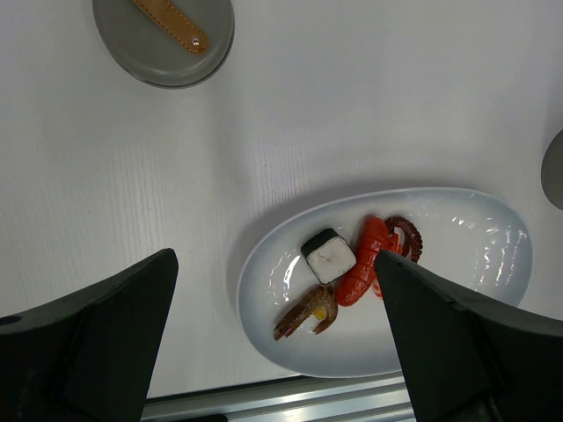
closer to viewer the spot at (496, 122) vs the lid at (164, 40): lid at (164, 40)
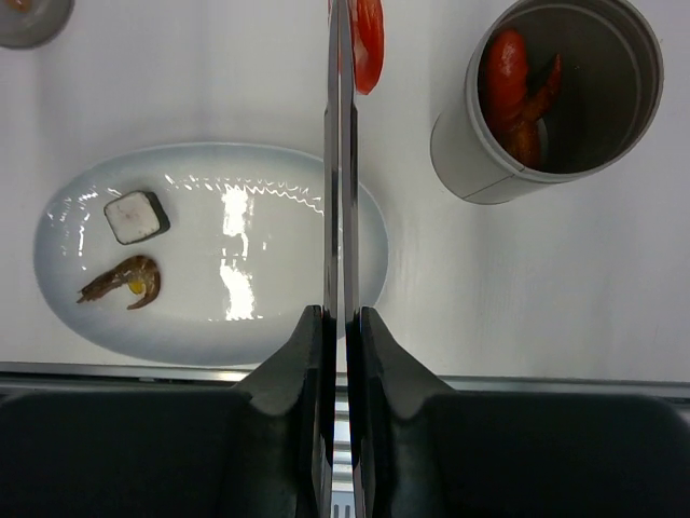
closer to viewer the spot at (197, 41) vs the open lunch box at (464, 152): open lunch box at (464, 152)
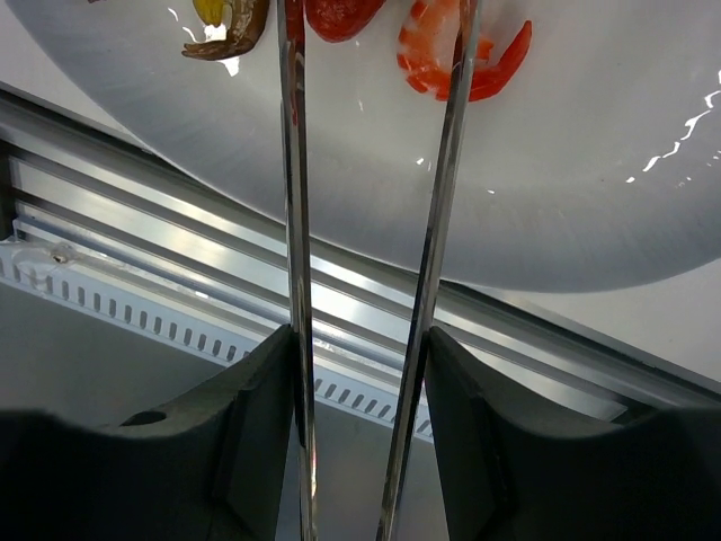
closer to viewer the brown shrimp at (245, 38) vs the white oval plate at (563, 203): brown shrimp
